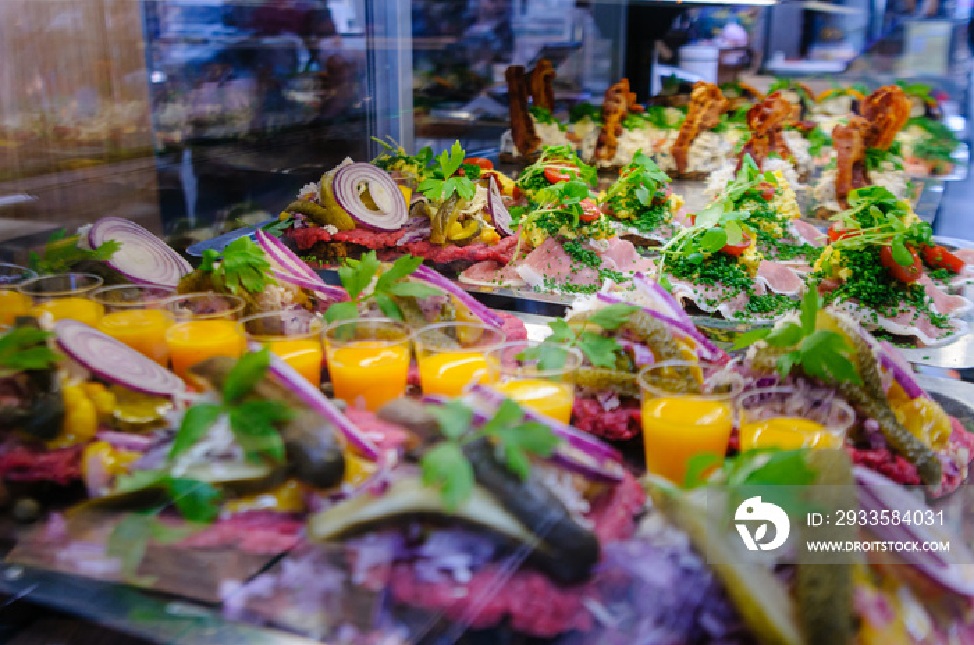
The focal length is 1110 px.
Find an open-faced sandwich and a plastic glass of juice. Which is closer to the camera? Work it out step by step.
Open-faced sandwich: pixel (891, 270), depth ~ 69.5 cm
Plastic glass of juice: pixel (685, 414), depth ~ 45.5 cm
Compare the depths: 45.5 < 69.5
Closer: plastic glass of juice
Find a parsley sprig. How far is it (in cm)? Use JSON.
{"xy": [464, 433], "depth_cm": 39.4}
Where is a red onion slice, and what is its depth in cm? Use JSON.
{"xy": [116, 360], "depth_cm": 46.8}
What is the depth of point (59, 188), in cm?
65.5
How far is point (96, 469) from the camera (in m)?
0.439
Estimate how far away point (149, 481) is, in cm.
41.6
